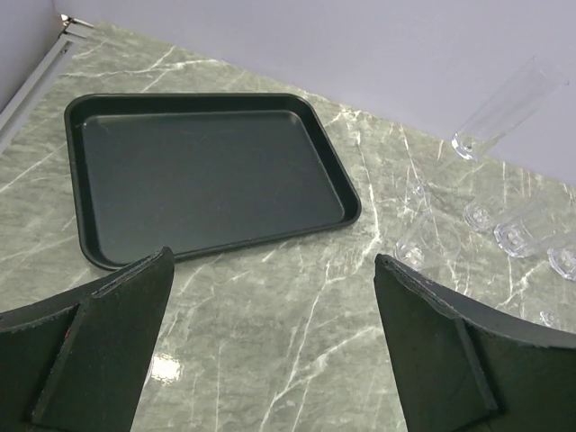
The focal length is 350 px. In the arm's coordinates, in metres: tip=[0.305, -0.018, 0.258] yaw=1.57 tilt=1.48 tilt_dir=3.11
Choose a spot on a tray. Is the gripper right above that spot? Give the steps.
Tray: at (196, 175)
Going straight down, the gripper lands at: (198, 367)
Error right in the image ≈ -0.038 m
Error up in the image ≈ 0.229 m
Image right, in the arm's axes = (cos(yaw), sin(yaw)) = (cos(1.57), sin(1.57)) = (0.001, 1.000)
Image up, in the arm's axes = (-sin(yaw), cos(yaw)) = (-1.000, 0.001)
Move = error right · image right + error up · image up = -0.038 · (0.001, 1.000) + 0.229 · (-1.000, 0.001) = (-0.229, -0.038) m
New position = tip + move = (0.305, -0.018) + (-0.229, -0.038) = (0.076, -0.056) m
Length of the move = √((-0.229)² + (-0.038)²) = 0.232 m
Lined up (within 0.02 m)? 0.232 ≥ 0.02, so no
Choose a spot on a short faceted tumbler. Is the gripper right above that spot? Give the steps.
Short faceted tumbler: at (430, 242)
Going straight down, the gripper lands at: (198, 367)
Error right in the image ≈ 0.314 m
Error up in the image ≈ 0.200 m
Image right, in the arm's axes = (cos(yaw), sin(yaw)) = (cos(1.57), sin(1.57)) = (0.001, 1.000)
Image up, in the arm's axes = (-sin(yaw), cos(yaw)) = (-1.000, 0.001)
Move = error right · image right + error up · image up = 0.314 · (0.001, 1.000) + 0.200 · (-1.000, 0.001) = (-0.200, 0.314) m
New position = tip + move = (0.305, -0.018) + (-0.200, 0.314) = (0.105, 0.296) m
Length of the move = √((-0.200)² + 0.314²) = 0.372 m
Lined up (within 0.02 m)? 0.372 ≥ 0.02, so no
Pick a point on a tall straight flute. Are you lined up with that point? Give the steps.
Tall straight flute: at (523, 94)
Going straight down, the gripper lands at: (198, 367)
Error right in the image ≈ 0.289 m
Error up in the image ≈ 0.268 m
Image right, in the arm's axes = (cos(yaw), sin(yaw)) = (cos(1.57), sin(1.57)) = (0.001, 1.000)
Image up, in the arm's axes = (-sin(yaw), cos(yaw)) = (-1.000, 0.001)
Move = error right · image right + error up · image up = 0.289 · (0.001, 1.000) + 0.268 · (-1.000, 0.001) = (-0.268, 0.289) m
New position = tip + move = (0.305, -0.018) + (-0.268, 0.289) = (0.037, 0.271) m
Length of the move = √((-0.268)² + 0.289²) = 0.394 m
Lined up (within 0.02 m)? 0.394 ≥ 0.02, so no
